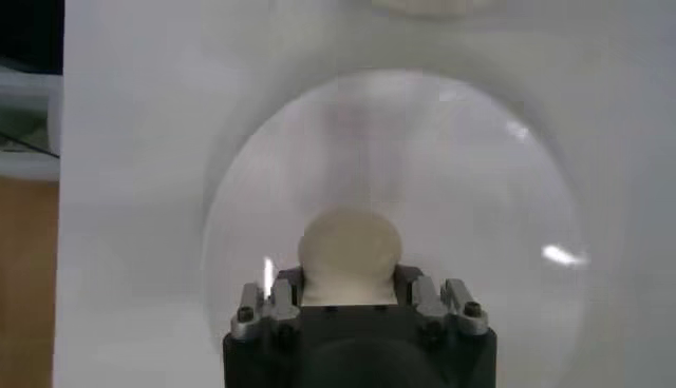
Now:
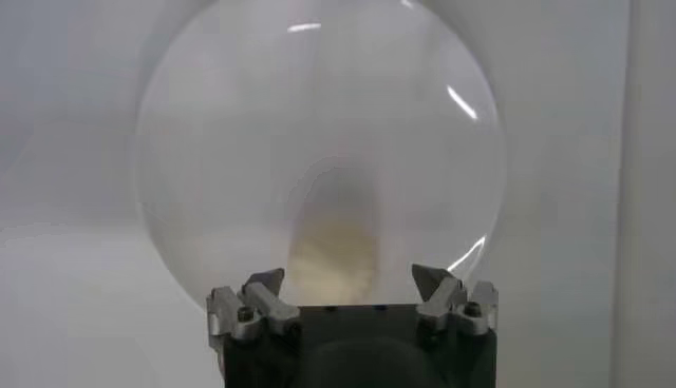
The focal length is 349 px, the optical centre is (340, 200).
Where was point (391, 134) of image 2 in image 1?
[472, 220]
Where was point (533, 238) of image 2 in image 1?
[641, 336]
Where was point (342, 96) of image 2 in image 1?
[419, 181]
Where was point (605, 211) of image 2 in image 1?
out of view
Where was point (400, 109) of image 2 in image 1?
[482, 193]
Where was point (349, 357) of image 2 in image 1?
on the gripper
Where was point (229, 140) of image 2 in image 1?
[299, 232]
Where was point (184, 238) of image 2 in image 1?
hidden
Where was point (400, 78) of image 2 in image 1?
[482, 160]
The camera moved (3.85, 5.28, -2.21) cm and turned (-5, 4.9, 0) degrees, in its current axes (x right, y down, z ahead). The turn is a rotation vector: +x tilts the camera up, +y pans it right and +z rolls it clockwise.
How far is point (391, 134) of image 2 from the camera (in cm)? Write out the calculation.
In image 1: (472, 220)
Lens distortion: small
With the camera's turn undone = (472, 220) rotated by (5, -4.9, 0) degrees = (439, 189)
Disparity in y = 189 - 134 = 55 px
Pixels from centre = 189 - 200 = -11 px
Depth = (focal length * move down - pixels from centre * move ahead) / disparity = (349 * 5.28 - (-11) * (-2.21)) / 55 = (1842.72 - 24.31) / 55 = 1818.41 / 55 = 33.1 cm
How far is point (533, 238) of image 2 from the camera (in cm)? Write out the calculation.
In image 1: (641, 336)
Lens distortion: small
With the camera's turn undone = (641, 336) rotated by (5, -4.9, 0) degrees = (585, 295)
Disparity in y = 295 - 238 = 57 px
Pixels from centre = 295 - 200 = 95 px
Depth = (focal length * move down - pixels from centre * move ahead) / disparity = (349 * 5.28 - 95 * (-2.21)) / 57 = (1842.72 - (-209.95)) / 57 = 2052.67 / 57 = 36.0 cm
